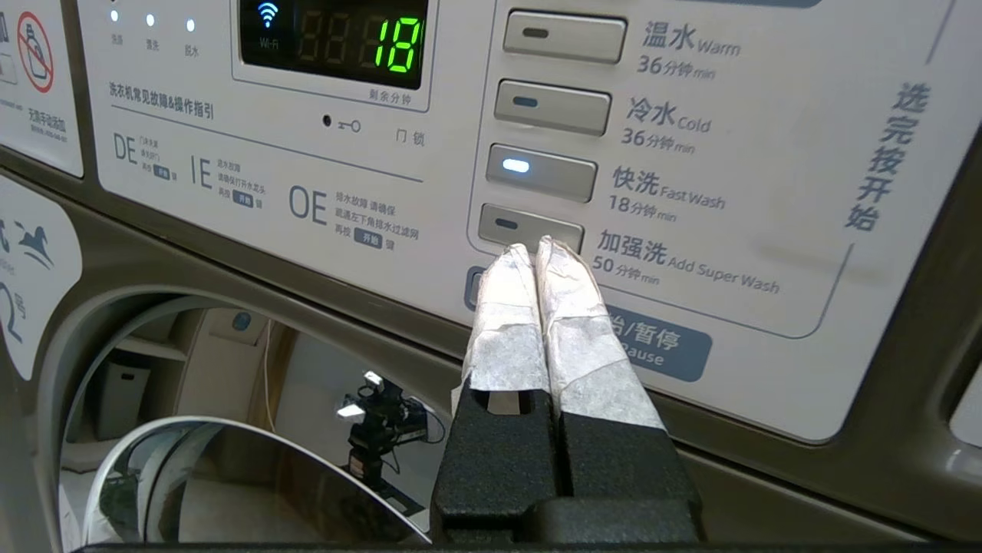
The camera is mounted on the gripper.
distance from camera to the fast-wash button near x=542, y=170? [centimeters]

14.6

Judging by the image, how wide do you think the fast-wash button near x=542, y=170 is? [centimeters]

1.1

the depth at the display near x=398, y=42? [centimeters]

15.4

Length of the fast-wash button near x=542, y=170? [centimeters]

3.3

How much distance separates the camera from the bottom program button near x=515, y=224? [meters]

0.154

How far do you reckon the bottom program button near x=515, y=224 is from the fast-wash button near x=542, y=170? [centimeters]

1.8

